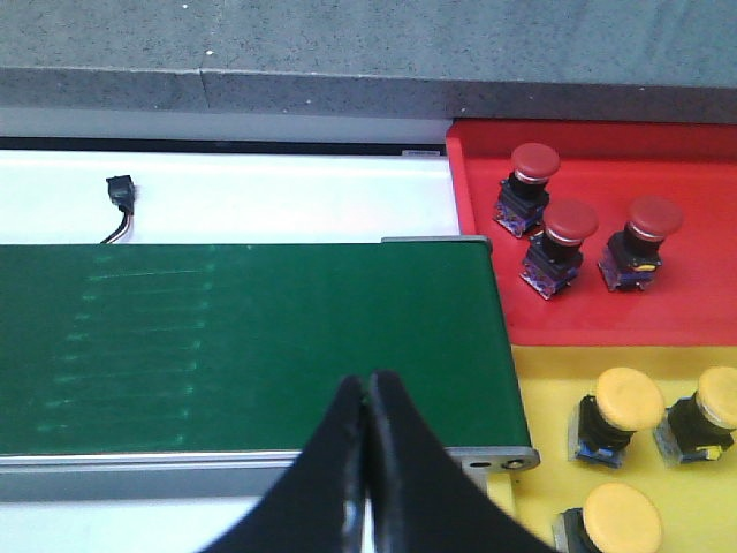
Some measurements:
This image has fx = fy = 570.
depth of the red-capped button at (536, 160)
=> The red-capped button at (536, 160) has a depth from the camera of 44.4 cm.
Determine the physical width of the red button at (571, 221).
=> The estimated width of the red button at (571, 221) is 3.7 cm.
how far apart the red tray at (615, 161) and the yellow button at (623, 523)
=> The distance of the red tray at (615, 161) from the yellow button at (623, 523) is about 37.8 cm.
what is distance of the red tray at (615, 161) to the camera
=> The z-distance from the camera to the red tray at (615, 161) is 55.6 cm.
